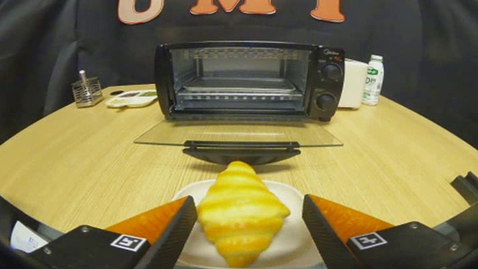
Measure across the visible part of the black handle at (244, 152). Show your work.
Real size ~ 15.1 cm
Endpoints: (182, 152), (299, 153)
Size in the image = sqrt((299 - 182)**2 + (153 - 152)**2) = 117 px
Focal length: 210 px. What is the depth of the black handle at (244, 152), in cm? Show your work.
Distance = focal length * real size / size in the image = 210 * 15.1 / 117 = 27.1 cm
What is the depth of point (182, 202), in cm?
13.7
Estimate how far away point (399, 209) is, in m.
0.172
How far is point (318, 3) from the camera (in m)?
0.730
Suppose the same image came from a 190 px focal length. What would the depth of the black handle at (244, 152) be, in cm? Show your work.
Distance = focal length * real size / size in the image = 190 * 15.1 / 117 = 24.5 cm
